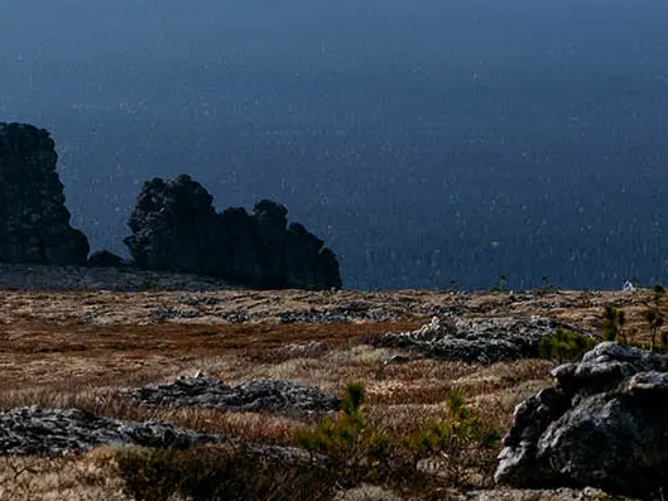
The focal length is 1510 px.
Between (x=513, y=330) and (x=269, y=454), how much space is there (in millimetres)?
29348

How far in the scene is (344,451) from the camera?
2425 centimetres

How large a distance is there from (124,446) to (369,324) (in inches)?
2322

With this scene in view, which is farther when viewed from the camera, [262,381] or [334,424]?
[262,381]

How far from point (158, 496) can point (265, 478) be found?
1.75 meters

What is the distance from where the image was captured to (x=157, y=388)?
38077 mm

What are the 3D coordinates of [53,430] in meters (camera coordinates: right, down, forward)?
(-4.50, 2.90, 23.88)

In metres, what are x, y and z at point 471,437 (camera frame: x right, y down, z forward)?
(2.36, 3.28, 26.89)

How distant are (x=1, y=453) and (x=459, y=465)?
7.29m

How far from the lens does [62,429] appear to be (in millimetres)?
24023

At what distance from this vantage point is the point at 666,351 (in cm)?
4655

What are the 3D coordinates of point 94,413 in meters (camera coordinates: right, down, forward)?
(-4.48, 3.04, 27.84)

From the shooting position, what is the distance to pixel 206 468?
20788mm

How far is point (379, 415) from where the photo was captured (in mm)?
32613

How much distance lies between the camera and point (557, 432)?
22633 millimetres

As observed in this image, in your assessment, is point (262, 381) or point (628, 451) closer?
point (628, 451)

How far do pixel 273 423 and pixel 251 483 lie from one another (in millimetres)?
9500

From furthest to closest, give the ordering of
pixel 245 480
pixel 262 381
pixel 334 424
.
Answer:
pixel 262 381, pixel 334 424, pixel 245 480

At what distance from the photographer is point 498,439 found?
26.8 m

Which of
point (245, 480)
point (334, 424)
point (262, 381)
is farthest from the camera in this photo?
point (262, 381)

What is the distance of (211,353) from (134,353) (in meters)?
4.88

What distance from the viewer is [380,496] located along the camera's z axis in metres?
20.8
